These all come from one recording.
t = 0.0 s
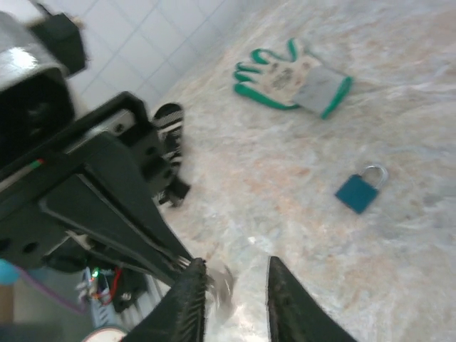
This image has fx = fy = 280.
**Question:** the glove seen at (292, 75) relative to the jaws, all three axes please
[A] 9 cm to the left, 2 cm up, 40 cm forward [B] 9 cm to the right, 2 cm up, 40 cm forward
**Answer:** B

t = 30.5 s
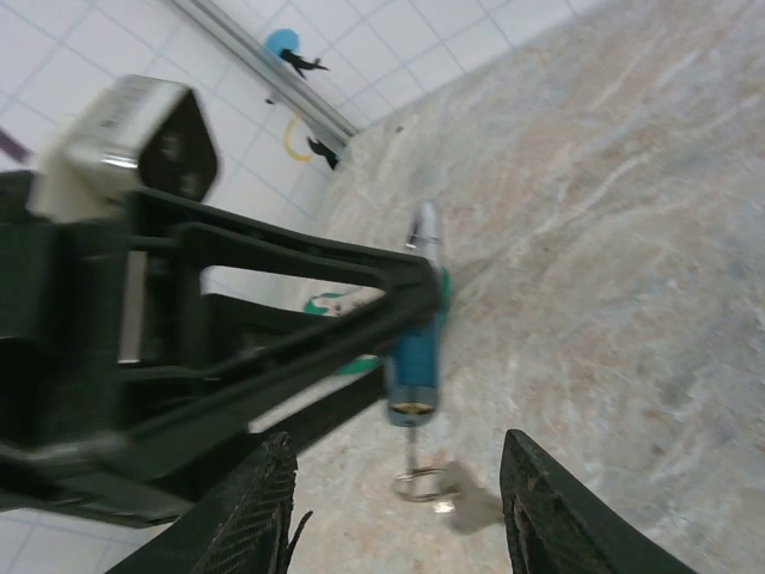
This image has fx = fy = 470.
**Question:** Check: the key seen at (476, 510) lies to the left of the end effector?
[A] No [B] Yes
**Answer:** A

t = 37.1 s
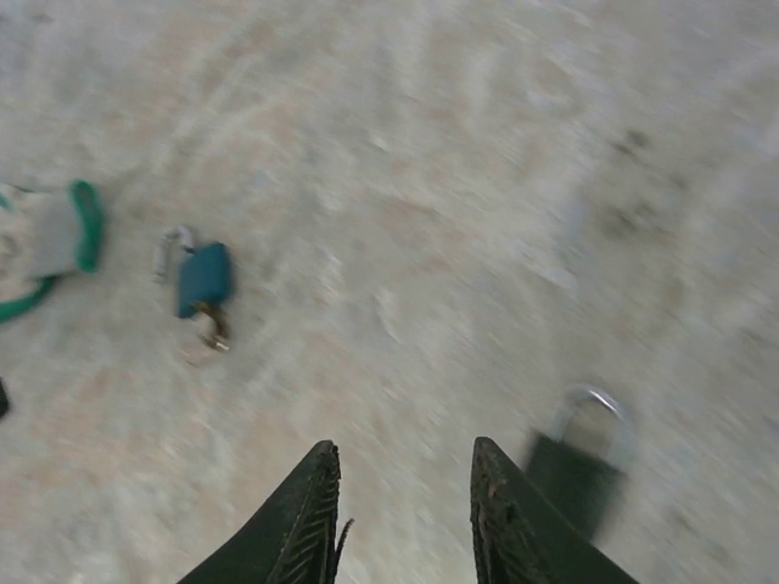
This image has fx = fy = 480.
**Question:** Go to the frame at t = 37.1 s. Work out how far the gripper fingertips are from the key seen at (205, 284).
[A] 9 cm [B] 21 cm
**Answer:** B

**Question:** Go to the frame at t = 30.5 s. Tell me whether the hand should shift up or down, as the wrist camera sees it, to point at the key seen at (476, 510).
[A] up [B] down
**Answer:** B

